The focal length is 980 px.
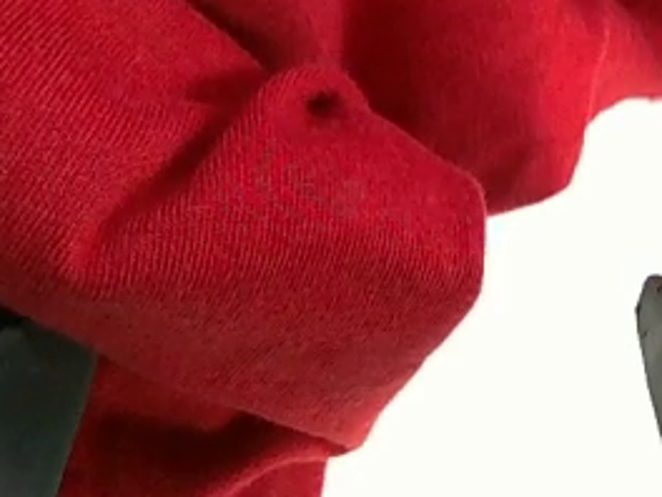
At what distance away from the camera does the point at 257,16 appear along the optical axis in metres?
0.130

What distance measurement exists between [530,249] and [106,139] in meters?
0.115

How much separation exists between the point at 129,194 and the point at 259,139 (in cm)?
1.7

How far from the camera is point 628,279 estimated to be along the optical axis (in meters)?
0.219

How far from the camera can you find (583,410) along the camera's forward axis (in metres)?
0.223

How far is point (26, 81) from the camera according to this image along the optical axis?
0.100 metres

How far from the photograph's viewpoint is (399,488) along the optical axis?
0.645 ft

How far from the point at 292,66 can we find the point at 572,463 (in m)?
0.134

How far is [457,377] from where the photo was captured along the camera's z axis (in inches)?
7.73

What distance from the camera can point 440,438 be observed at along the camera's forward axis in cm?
19.9

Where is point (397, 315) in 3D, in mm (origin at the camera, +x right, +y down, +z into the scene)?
(8, 8, 118)

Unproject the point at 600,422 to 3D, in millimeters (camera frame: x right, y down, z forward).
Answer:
(63, 41, 229)

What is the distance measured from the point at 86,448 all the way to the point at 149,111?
0.184 feet

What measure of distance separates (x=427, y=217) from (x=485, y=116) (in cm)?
3.3

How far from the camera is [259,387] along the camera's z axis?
122mm

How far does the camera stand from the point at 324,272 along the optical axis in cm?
11.2

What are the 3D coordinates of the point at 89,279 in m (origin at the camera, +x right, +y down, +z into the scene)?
(-0.025, 0.003, 0.103)

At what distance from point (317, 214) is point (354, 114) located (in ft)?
0.067
